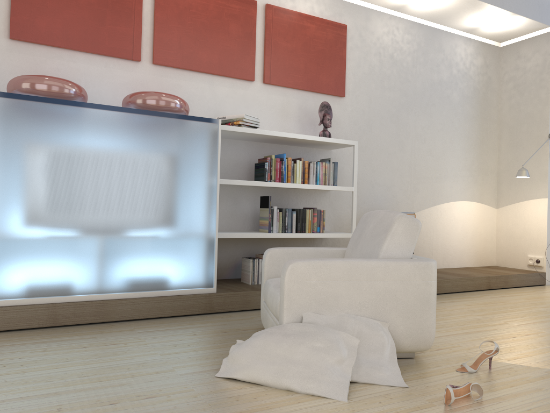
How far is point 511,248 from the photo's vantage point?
6.36m

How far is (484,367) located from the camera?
8.67 ft

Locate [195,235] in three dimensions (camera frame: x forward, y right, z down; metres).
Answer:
(3.74, -0.62, 0.23)

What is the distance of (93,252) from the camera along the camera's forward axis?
3371 mm

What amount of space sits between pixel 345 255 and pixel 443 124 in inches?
136

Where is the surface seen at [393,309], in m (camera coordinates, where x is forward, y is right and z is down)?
(2.63, 0.65, 0.57)

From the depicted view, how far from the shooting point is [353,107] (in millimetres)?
5343

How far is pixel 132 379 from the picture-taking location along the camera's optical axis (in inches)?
90.7

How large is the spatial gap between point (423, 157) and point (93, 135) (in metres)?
4.01

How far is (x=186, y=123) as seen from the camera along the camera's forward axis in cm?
370

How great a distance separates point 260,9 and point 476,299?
3.62 m

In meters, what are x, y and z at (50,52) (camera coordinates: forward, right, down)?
(3.85, -1.81, -1.24)

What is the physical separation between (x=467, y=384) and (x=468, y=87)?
5002 mm

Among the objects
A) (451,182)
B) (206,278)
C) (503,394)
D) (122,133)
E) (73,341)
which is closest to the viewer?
(503,394)

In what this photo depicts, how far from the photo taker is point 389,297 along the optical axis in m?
2.62

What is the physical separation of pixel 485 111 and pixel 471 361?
4.61 m

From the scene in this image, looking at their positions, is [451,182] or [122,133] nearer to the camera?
[122,133]

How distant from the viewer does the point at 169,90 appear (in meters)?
4.32

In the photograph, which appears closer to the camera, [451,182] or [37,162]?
[37,162]

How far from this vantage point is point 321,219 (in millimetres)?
4667

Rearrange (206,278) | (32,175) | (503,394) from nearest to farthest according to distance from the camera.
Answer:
(503,394) → (32,175) → (206,278)

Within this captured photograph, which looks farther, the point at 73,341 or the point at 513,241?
the point at 513,241

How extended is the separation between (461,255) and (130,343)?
4.69m
